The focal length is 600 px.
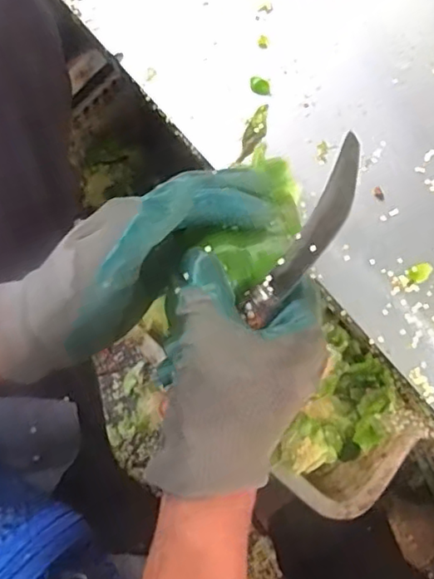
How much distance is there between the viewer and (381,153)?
51.3 cm

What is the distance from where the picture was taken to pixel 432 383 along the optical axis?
0.48m

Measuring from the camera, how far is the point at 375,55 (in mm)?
537

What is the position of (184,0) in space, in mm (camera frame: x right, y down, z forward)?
(-30, -277, 546)

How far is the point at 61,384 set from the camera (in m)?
0.49

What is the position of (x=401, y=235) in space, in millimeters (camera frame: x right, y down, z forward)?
(157, -47, 499)

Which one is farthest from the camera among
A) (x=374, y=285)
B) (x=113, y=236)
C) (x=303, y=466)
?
(x=303, y=466)

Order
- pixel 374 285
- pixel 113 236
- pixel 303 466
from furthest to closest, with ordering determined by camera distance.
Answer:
pixel 303 466, pixel 374 285, pixel 113 236

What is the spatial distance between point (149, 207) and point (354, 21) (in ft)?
1.11

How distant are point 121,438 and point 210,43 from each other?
0.54 metres

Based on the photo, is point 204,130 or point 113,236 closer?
point 113,236

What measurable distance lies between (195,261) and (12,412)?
203 mm

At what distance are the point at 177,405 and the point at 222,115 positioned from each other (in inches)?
11.65

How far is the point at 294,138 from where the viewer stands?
519 millimetres

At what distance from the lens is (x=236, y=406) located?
0.33 metres

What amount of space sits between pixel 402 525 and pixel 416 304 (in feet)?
1.30

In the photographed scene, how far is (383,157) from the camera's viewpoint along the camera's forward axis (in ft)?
1.68

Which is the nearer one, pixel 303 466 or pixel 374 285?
pixel 374 285

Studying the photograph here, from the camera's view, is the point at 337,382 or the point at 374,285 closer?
the point at 374,285

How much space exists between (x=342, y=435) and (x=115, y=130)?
0.47 meters

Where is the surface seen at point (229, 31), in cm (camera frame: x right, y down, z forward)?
(1.2, -24.5, 54.2)

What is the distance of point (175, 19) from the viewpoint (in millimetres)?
542

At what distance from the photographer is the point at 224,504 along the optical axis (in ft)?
1.07
